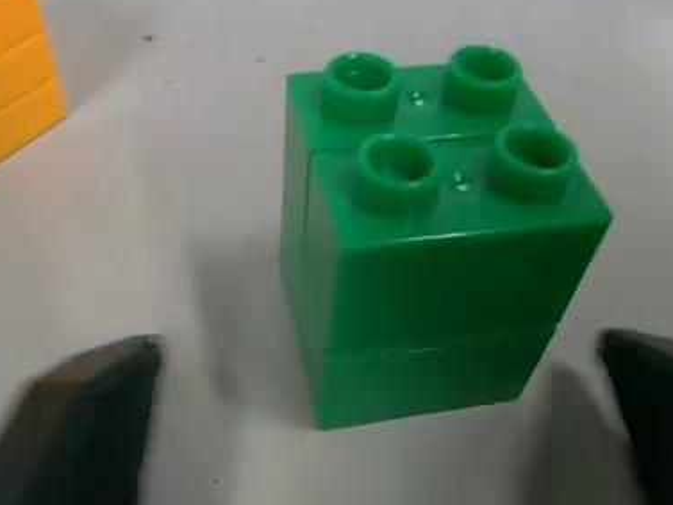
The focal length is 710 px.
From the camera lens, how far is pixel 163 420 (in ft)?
0.32

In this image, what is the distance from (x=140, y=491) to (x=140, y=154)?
7.4cm

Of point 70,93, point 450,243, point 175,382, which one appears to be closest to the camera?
point 450,243

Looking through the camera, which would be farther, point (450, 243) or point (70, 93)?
point (70, 93)

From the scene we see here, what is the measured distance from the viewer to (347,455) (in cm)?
9.7

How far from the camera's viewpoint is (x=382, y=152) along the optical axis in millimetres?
80

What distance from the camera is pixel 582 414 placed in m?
0.10

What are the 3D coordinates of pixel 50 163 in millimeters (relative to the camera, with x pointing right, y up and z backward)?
(-55, 17, -136)

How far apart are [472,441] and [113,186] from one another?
0.265ft

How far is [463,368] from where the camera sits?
0.304ft

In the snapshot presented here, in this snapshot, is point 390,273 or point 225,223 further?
point 225,223

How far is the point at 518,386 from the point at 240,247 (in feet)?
0.17

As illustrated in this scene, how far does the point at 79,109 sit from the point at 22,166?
0.78 inches

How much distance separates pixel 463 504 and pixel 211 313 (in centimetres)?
4.9

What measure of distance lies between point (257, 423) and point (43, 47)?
0.08m

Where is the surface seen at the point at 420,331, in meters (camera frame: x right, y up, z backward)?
(0.010, -0.010, -0.085)

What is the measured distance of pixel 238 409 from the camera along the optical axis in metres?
0.10

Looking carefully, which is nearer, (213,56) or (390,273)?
(390,273)

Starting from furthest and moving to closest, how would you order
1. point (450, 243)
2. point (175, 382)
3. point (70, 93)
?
point (70, 93), point (175, 382), point (450, 243)

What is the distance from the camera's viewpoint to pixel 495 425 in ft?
0.33

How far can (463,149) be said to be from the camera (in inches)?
3.37

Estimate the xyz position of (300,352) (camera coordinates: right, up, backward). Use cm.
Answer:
(-0.5, -1.5, -10.5)

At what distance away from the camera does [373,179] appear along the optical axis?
0.07 metres
